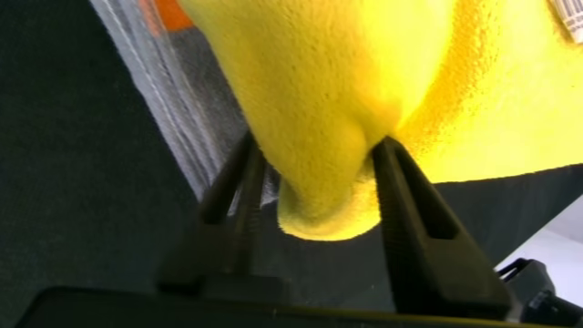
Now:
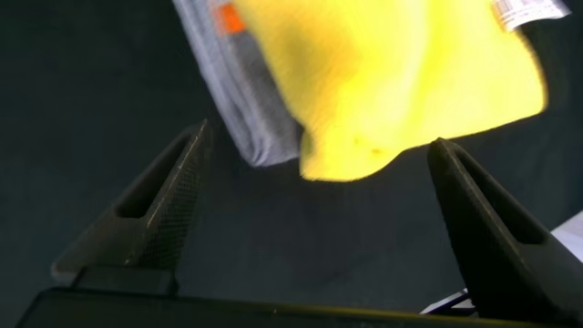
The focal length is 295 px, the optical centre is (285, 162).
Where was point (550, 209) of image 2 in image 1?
[532, 214]
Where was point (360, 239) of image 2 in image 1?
[346, 268]
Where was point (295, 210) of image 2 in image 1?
[271, 245]
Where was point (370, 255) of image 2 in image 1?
[357, 284]
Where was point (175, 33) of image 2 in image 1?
[94, 26]
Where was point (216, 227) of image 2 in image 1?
hidden
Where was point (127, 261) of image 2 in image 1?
on the gripper
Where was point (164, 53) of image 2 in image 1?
[79, 55]
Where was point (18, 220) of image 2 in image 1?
out of view
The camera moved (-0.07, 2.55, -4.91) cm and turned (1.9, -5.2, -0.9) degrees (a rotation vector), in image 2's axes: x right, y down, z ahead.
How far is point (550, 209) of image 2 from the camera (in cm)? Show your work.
Same point in image 1: (532, 214)
Lens distortion: small
With the camera's turn undone = (532, 214) rotated by (-1.9, 5.2, 0.9) degrees = (582, 234)
Disparity in x = 582 - 550 = 32 px
Pixels from centre = 582 - 285 = 297 px
Depth = (focal length · move right - pixels from centre · move ahead) / disparity = (295 · (-0.07) - 297 · (-4.91)) / 32 = (-20.65 - (-1458.27)) / 32 = 1437.62 / 32 = 44.9 cm
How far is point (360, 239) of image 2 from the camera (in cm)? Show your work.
Same point in image 1: (346, 268)
Lens distortion: small
With the camera's turn undone = (346, 268) rotated by (-1.9, 5.2, 0.9) degrees = (374, 283)
Disparity in y = 283 - 239 = 44 px
Pixels from centre = 283 - 162 = 121 px
Depth = (focal length · move down - pixels from centre · move ahead) / disparity = (295 · 2.55 - 121 · (-4.91)) / 44 = (752.25 - (-594.11)) / 44 = 1346.36 / 44 = 30.6 cm
